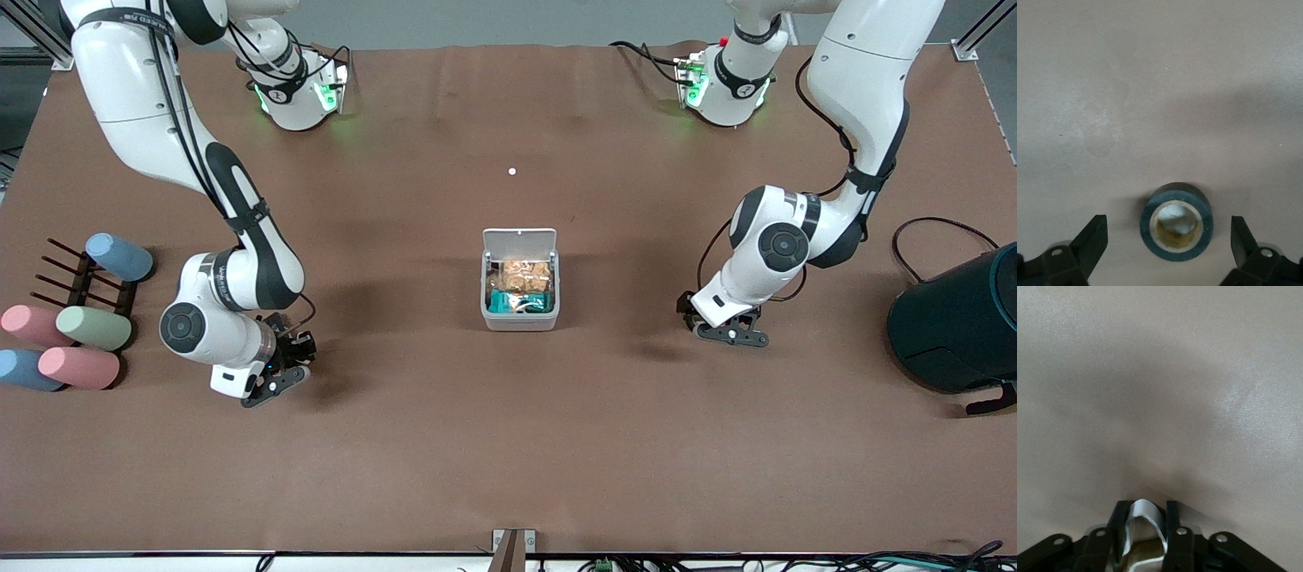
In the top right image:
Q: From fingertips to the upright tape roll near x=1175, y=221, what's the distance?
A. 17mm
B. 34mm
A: A.
